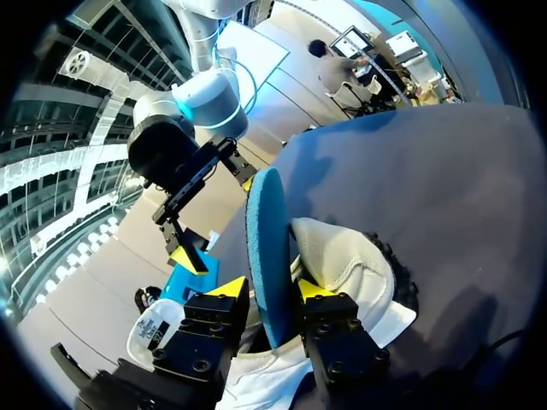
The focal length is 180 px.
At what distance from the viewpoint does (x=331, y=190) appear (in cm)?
32.2

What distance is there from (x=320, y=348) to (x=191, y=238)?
150.2cm

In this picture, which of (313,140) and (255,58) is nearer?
(313,140)

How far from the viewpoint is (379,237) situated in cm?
17.9

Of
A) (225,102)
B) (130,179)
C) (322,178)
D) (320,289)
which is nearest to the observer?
(320,289)

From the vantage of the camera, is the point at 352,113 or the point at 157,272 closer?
the point at 352,113

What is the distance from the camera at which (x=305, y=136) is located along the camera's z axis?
69.2cm

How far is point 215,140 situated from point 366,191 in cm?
21.3

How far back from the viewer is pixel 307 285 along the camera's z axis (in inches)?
3.86

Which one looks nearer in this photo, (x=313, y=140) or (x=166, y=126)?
(x=166, y=126)

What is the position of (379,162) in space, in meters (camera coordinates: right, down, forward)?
(0.170, -0.074, 0.243)

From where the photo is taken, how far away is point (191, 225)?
2.509 m

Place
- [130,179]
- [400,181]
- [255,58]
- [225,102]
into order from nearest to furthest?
1. [400,181]
2. [225,102]
3. [255,58]
4. [130,179]

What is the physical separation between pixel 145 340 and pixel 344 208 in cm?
30.1

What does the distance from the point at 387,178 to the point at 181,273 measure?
551 millimetres

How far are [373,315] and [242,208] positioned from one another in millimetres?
824

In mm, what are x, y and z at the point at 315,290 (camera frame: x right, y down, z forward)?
(25, 46, 92)

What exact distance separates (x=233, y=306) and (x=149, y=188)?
281.7 centimetres

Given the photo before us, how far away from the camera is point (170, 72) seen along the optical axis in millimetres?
3981

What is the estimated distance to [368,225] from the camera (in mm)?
201

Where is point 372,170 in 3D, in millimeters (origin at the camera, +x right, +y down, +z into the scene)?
(158, -61, 248)

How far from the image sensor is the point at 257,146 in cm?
210.5

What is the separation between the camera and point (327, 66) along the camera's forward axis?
1.341m
